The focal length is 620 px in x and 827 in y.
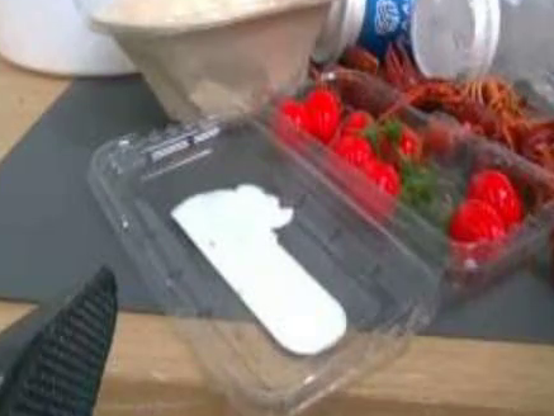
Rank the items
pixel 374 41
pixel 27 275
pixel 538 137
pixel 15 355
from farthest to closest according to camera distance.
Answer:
pixel 374 41
pixel 538 137
pixel 27 275
pixel 15 355

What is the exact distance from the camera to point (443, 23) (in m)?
0.49

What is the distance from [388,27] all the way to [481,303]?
288 millimetres

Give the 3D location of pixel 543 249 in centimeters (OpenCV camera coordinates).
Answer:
(14.6, 1.7, 32.6)

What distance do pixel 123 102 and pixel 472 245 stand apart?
0.29 metres

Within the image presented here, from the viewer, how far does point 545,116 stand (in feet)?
1.45

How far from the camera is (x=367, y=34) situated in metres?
0.53

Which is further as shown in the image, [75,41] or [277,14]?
[75,41]

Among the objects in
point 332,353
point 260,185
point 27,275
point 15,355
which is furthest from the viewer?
point 260,185

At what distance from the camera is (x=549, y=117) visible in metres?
0.44

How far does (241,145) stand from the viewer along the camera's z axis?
0.39 m

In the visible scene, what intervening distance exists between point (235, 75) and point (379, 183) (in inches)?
4.83

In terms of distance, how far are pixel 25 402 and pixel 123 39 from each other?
32.8cm

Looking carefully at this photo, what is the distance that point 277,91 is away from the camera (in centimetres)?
43.0

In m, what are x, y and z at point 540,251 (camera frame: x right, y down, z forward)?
(0.144, 0.018, 0.326)

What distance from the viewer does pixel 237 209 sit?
0.34 meters

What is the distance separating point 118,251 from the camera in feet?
1.04

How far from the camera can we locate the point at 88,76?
1.662ft

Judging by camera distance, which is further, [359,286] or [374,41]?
[374,41]

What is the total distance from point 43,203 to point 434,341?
0.22m

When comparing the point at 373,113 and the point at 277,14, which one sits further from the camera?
the point at 373,113

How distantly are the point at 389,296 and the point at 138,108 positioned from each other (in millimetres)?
256

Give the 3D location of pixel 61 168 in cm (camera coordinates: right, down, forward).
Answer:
(-13.1, -1.8, 38.7)
